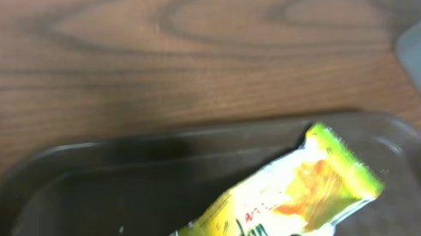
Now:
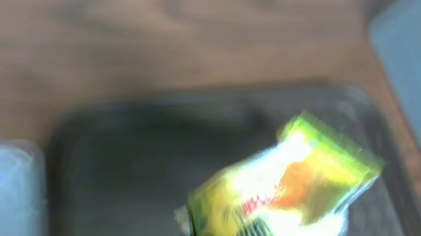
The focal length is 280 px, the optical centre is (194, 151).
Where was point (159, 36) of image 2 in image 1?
[148, 54]
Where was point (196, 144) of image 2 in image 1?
[200, 196]
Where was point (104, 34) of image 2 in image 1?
[77, 52]
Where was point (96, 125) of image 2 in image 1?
[59, 174]
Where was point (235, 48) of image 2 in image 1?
[244, 69]
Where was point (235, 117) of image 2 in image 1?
[250, 158]
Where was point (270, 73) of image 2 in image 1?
[289, 99]
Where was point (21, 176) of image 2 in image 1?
out of view
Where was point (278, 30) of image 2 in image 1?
[294, 48]
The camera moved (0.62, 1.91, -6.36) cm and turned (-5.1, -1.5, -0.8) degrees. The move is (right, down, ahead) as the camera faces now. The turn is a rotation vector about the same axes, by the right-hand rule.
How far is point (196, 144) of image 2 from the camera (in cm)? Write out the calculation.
Match in image 1: (200, 196)
Lens distortion: small
Corrected for the turn = (200, 196) rotated by (5.1, 1.5, 0.8) degrees = (207, 171)
Shift in y = 171 - 144 = 27 px
Pixels from centre = 171 - 151 = 20 px
Depth = (focal length * move down - pixels from centre * move ahead) / shift = (280 * 1.91 - 20 * (-6.36)) / 27 = (534.8 - (-127.2)) / 27 = 662 / 27 = 24.5 cm
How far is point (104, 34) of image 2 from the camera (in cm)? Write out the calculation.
Match in image 1: (77, 52)
Lens distortion: small
Corrected for the turn = (77, 52) rotated by (5.1, 1.5, 0.8) degrees = (83, 23)
Shift in x = 83 - 104 = -21 px
Pixels from centre = 83 - 194 = -111 px
Depth = (focal length * move right - pixels from centre * move ahead) / shift = (280 * 0.62 - (-111) * (-6.36)) / (-21) = (173.6 - 705.96) / (-21) = -532.36 / (-21) = 25.4 cm
